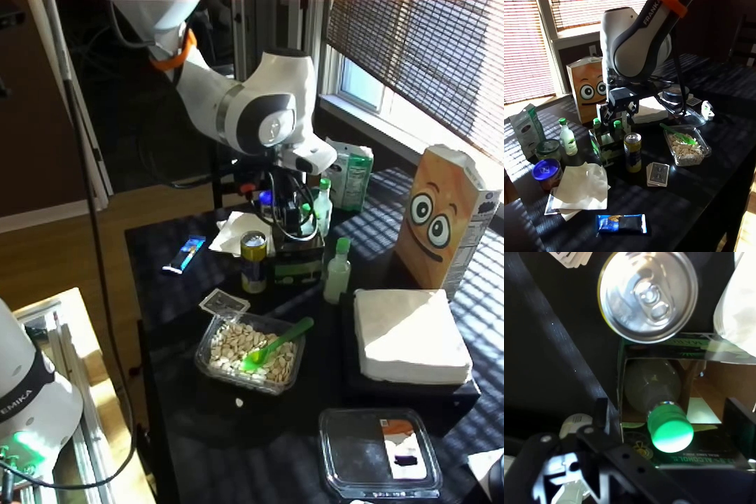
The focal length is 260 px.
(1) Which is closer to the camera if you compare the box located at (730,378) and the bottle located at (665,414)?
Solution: bottle
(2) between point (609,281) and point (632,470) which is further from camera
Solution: point (609,281)
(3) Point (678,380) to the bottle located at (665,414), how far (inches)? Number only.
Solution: 2.2
